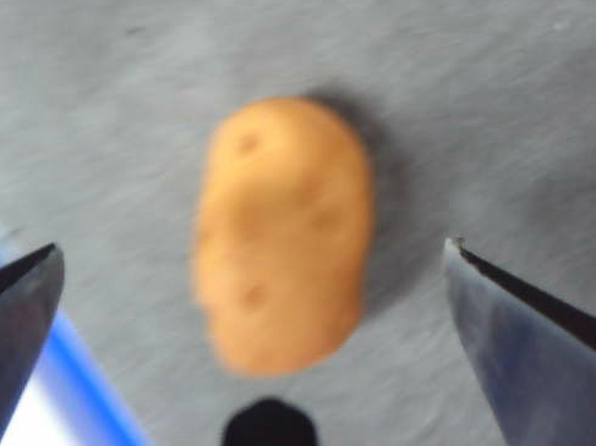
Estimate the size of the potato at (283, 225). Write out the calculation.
Physical size ≈ 9.1 cm
Edge pixels: (267, 375), (298, 98)
Size in pixels = √((298 − 267)² + (375 − 98)²) = 279 px
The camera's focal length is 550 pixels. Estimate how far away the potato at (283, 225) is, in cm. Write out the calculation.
Depth = focal length × physical size ÷ size in pixels = 550 × 9.1 ÷ 279 = 17.9 cm
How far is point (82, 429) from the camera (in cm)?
24.5
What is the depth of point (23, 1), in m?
0.246
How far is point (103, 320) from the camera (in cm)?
23.9
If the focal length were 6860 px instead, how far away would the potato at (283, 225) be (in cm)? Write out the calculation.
Depth = focal length × physical size ÷ size in pixels = 6860 × 9.1 ÷ 279 = 223.7 cm
